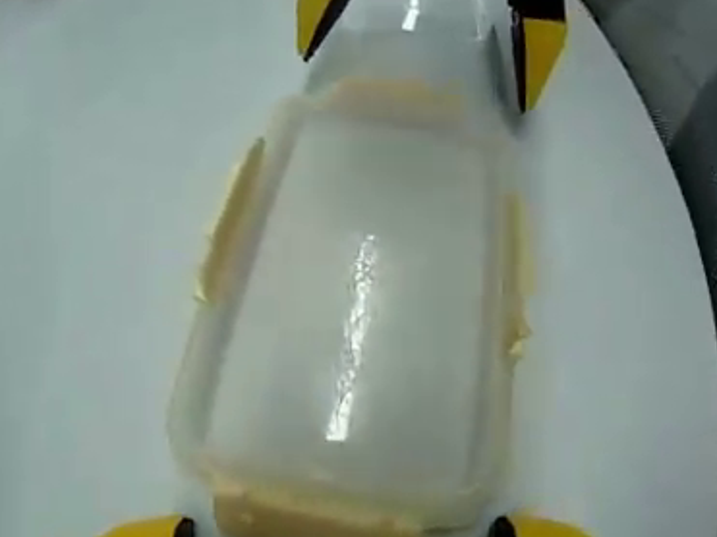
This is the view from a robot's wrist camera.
If I'm looking through this camera, how far away is the near-end yellow latch at (314,530) in cm? Reply in plain English.
About 11.1 centimeters.
If I'm looking through this camera, how far away is the long-side yellow latches at (227,221) in cm? Reply in plain English.
About 16.8 centimeters.
If I'm looking through this camera, how far away is the point at (346,425) in cm? Reply in plain English.
About 12.9 centimeters.
If I'm looking through this camera, how far away is the point at (215,460) in cm? Reply in plain English.
About 12.3 centimeters.
If I'm looking through this camera, how far away is the point at (596,499) in cm? Reply in plain English.
About 11.4 centimeters.
If I'm looking through this camera, how far away is the point at (592,447) in cm? Reply in plain English.
About 12.4 centimeters.
Which one is more in the foreground, the point at (399,279) or the point at (126,53)? Reply in plain English.
The point at (399,279) is closest.
